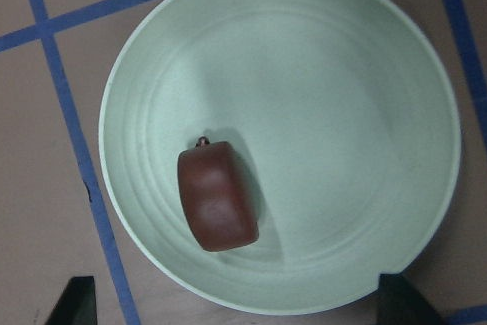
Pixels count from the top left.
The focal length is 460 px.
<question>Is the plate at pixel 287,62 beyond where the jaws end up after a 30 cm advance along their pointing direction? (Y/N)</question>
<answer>N</answer>
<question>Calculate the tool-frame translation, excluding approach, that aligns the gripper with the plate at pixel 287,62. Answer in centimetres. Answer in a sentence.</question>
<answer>Aligning the claw with the plate at pixel 287,62 in the gripper frame takes 4 cm to the right and 8 cm up.</answer>
